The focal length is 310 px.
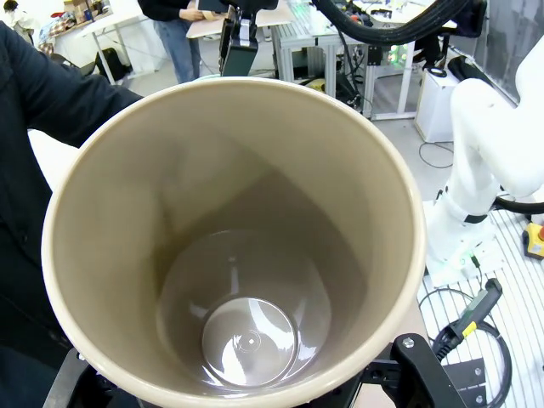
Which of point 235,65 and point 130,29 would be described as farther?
point 130,29

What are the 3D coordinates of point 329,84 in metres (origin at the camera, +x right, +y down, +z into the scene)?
(0.415, -0.823, 1.870)

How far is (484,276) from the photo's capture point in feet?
1.999

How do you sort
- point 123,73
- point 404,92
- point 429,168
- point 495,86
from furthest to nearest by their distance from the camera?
1. point 123,73
2. point 495,86
3. point 404,92
4. point 429,168

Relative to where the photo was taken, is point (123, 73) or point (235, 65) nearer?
point (235, 65)

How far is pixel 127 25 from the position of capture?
8.948ft

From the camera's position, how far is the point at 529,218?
68.2cm

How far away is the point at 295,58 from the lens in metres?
2.520

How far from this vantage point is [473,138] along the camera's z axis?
44.3 cm

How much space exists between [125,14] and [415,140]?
2.847 meters

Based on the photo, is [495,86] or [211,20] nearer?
[211,20]

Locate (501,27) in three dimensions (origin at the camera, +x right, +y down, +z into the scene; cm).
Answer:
(249.7, -193.7, 212.0)

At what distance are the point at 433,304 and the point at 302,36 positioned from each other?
167.6 centimetres

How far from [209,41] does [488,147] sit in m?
3.868

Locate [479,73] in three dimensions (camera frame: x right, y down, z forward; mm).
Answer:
(1433, -919, 1564)

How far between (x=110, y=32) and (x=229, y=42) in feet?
11.806

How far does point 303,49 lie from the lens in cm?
246.7

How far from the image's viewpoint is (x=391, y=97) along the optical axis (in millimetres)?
2381

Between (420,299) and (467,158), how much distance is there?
0.328 meters

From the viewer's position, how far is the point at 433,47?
2.002 m

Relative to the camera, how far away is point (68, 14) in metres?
2.703

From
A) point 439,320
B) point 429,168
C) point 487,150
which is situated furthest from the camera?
point 429,168

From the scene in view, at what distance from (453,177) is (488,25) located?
10.927 ft
